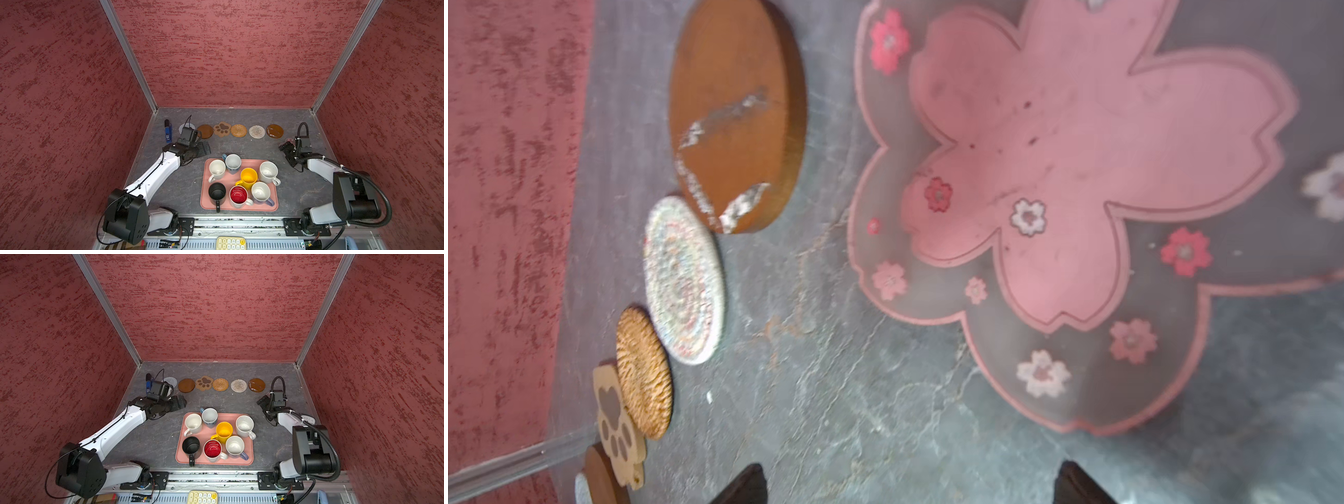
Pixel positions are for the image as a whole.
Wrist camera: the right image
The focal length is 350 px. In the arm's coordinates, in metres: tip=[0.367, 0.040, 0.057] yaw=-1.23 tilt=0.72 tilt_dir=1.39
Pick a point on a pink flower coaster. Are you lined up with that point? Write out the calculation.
Pink flower coaster: at (1060, 163)
Where the gripper would land, going straight down: (971, 420)
Gap right in the image ≈ 0.026 m
Gap up in the image ≈ 0.082 m
Image right, in the arm's axes = (cos(yaw), sin(yaw)) = (cos(-1.23), sin(-1.23)) = (0.334, -0.942)
Image up, in the arm's axes = (-sin(yaw), cos(yaw)) = (0.942, 0.334)
Move = gap right · image right + gap up · image up = 0.026 · (0.334, -0.942) + 0.082 · (0.942, 0.334) = (0.086, 0.003) m
Target = tip + move = (0.367, 0.040) + (0.086, 0.003) = (0.453, 0.043) m
Length of the move = √(0.086² + 0.003²) = 0.086 m
Lined up (within 0.02 m)? 0.086 ≥ 0.02, so no
